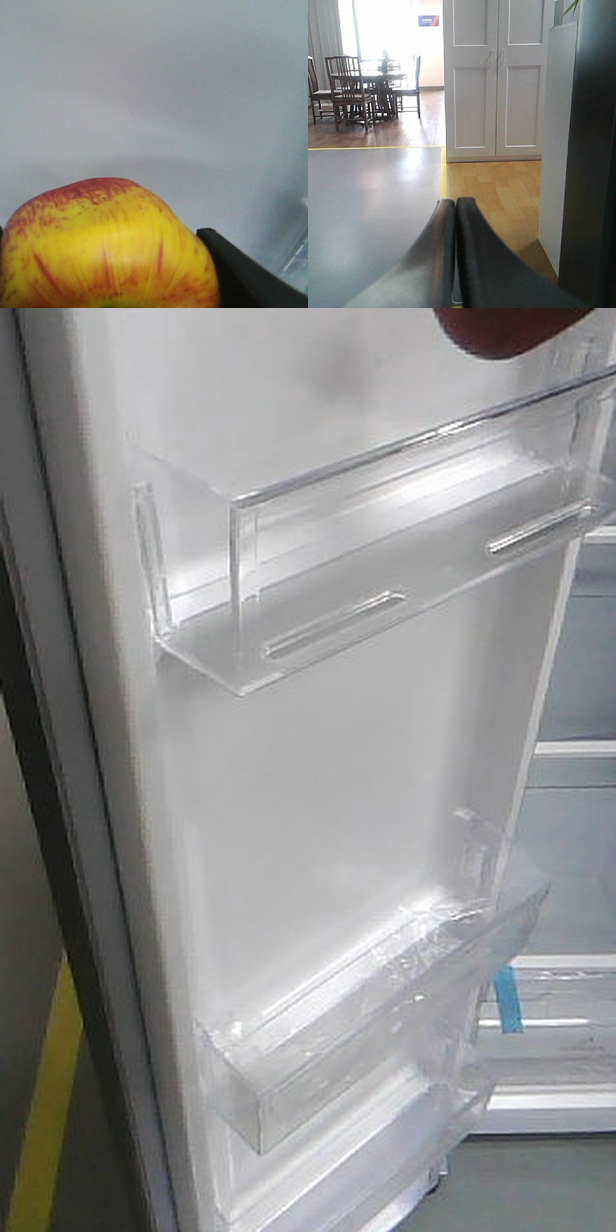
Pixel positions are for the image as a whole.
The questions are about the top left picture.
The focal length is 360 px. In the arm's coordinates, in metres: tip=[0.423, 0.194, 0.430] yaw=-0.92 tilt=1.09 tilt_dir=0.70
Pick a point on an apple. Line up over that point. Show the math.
Apple: pixel (106, 270)
Going straight down, the gripper lands at: (104, 253)
Error right in the picture ≈ 0.003 m
Error up in the picture ≈ -0.020 m
Picture right, in the arm's axes = (cos(yaw), sin(yaw)) = (cos(-0.92), sin(-0.92)) = (0.606, -0.796)
Picture up, in the arm's axes = (-sin(yaw), cos(yaw)) = (0.796, 0.606)
Move = error right × picture right + error up × picture up = 0.003 × (0.606, -0.796) + (-0.020) × (0.796, 0.606) = (-0.014, -0.015) m
Goal = tip + move = (0.423, 0.194) + (-0.014, -0.015) = (0.409, 0.179) m
Distance to move = √((-0.014)² + (-0.015)²) = 0.021 m
Lined up to begin with (within 0.02 m)? 0.021 ≥ 0.02, so no
